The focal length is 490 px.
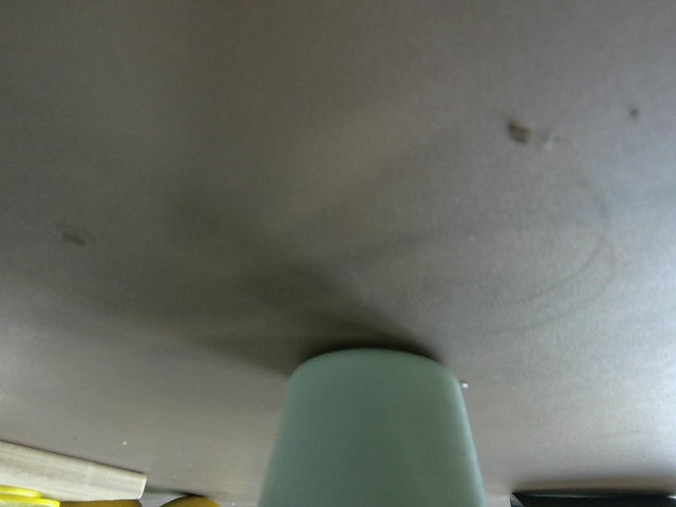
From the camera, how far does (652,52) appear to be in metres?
0.065

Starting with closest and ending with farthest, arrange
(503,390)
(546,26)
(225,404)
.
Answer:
(546,26) < (503,390) < (225,404)

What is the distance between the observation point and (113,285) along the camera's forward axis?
0.412 ft

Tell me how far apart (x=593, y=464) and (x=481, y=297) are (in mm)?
217

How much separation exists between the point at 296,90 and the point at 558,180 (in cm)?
4.8

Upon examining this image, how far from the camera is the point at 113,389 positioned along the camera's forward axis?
198 millimetres

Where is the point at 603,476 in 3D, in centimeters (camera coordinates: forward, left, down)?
(30.6, -16.6, 14.1)

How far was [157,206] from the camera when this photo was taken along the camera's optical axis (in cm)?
9.8

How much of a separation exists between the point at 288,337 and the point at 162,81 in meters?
0.092

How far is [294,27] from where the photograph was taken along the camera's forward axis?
65mm

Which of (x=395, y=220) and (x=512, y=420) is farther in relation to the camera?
(x=512, y=420)

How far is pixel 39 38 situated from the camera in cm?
6.8

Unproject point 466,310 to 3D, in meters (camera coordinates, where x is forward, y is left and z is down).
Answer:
(0.128, -0.033, 0.015)

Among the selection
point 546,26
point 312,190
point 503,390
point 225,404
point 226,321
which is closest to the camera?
point 546,26

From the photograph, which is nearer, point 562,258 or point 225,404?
point 562,258

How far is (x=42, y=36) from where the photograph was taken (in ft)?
0.221

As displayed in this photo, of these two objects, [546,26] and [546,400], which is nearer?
[546,26]

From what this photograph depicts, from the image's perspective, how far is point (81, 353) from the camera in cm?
16.6

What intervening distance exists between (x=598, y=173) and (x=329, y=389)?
0.288 ft

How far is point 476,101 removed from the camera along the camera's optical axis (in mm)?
73

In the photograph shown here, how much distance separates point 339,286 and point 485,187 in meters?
0.046

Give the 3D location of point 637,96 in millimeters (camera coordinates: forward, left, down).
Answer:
(71, -44, -23)

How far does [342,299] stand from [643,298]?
0.243 ft
